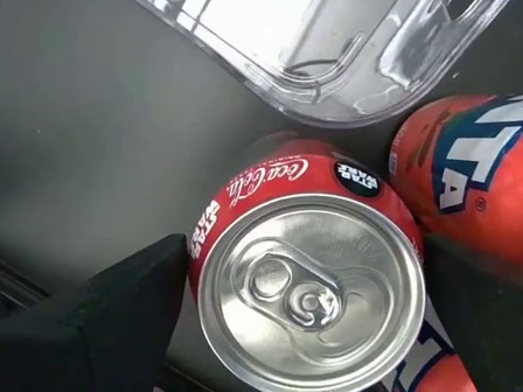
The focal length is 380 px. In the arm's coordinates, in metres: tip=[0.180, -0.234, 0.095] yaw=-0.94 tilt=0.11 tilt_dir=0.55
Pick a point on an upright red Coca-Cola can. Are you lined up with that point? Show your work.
Upright red Coca-Cola can: pixel (305, 280)
Going straight down, the gripper lands at: (301, 251)
Gap right in the image ≈ -0.001 m
Gap up in the image ≈ 0.001 m
Image right, in the arm's axes = (cos(yaw), sin(yaw)) = (cos(-0.94), sin(-0.94)) = (0.590, -0.808)
Image up, in the arm's axes = (-sin(yaw), cos(yaw)) = (0.808, 0.590)
Move = gap right * image right + gap up * image up = -0.001 * (0.590, -0.808) + 0.001 * (0.808, 0.590) = (0.000, 0.001) m
New position = tip + move = (0.180, -0.234) + (0.000, 0.001) = (0.180, -0.233) m
Distance to move = sqrt(0.000^2 + 0.001^2) = 0.001 m
Lined up (within 0.02 m)? 0.001 < 0.02, so yes
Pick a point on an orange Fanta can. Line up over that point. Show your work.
Orange Fanta can: pixel (520, 194)
Going straight down, the gripper lands at: (301, 251)
Gap right in the image ≈ 0.052 m
Gap up in the image ≈ 0.020 m
Image right, in the arm's axes = (cos(yaw), sin(yaw)) = (cos(-0.94), sin(-0.94)) = (0.590, -0.808)
Image up, in the arm's axes = (-sin(yaw), cos(yaw)) = (0.808, 0.590)
Move = gap right * image right + gap up * image up = 0.052 * (0.590, -0.808) + 0.020 * (0.808, 0.590) = (0.047, -0.030) m
New position = tip + move = (0.180, -0.234) + (0.047, -0.030) = (0.227, -0.264) m
Distance to move = sqrt(0.047^2 + (-0.030)^2) = 0.056 m
Lined up before moving (within 0.02 m)? 0.056 >= 0.02, so no
